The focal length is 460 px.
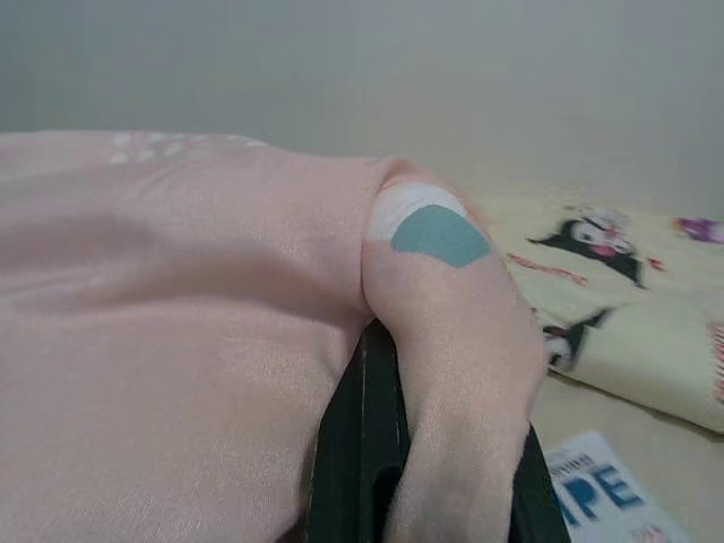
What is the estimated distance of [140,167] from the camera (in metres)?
0.135

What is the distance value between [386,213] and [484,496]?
0.199 ft

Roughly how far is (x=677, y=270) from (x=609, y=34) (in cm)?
45.0

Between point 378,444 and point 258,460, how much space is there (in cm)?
2.9

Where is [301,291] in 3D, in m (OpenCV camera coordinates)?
(-0.014, 0.007, 0.105)

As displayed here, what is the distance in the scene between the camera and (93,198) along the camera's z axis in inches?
4.95

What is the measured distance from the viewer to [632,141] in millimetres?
909

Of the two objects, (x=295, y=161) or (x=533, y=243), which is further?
(x=533, y=243)

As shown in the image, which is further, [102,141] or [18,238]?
[102,141]

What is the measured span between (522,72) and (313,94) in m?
0.394

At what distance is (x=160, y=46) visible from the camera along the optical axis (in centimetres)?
83.1

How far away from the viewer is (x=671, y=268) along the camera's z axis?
83.8 centimetres

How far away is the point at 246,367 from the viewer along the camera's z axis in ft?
0.325

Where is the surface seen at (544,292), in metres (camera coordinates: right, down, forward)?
(0.291, 0.050, 0.733)

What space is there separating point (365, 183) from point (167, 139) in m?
0.082

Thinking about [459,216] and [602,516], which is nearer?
[459,216]

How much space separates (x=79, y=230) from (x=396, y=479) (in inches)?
4.27

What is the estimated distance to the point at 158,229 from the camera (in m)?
0.115

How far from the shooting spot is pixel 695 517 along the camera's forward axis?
44.9 cm

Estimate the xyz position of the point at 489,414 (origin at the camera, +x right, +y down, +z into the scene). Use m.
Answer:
(0.017, 0.021, 0.063)

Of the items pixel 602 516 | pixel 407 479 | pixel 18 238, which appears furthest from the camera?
pixel 602 516

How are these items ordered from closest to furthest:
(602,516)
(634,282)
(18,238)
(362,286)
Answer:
(362,286)
(18,238)
(602,516)
(634,282)

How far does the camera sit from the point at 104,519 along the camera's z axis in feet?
0.235
